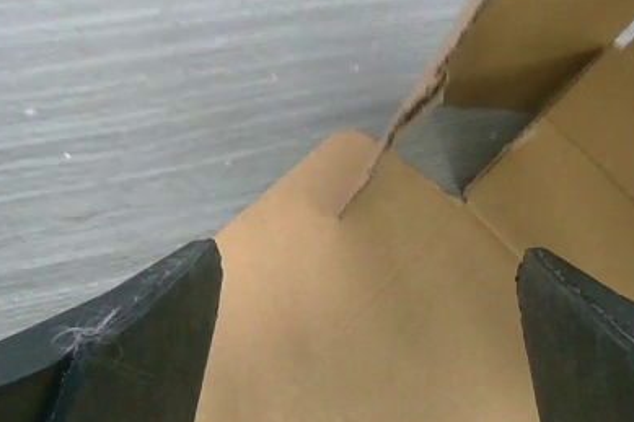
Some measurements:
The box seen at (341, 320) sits 9 centimetres from the gripper's fingertips.
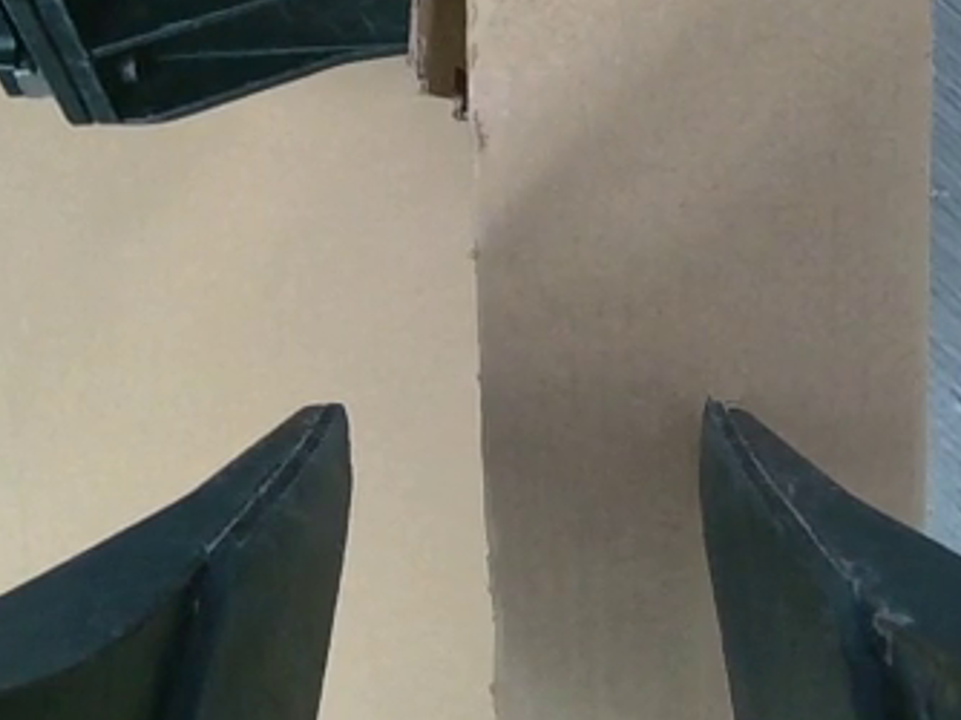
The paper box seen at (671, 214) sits 3 centimetres from the gripper's fingertips.
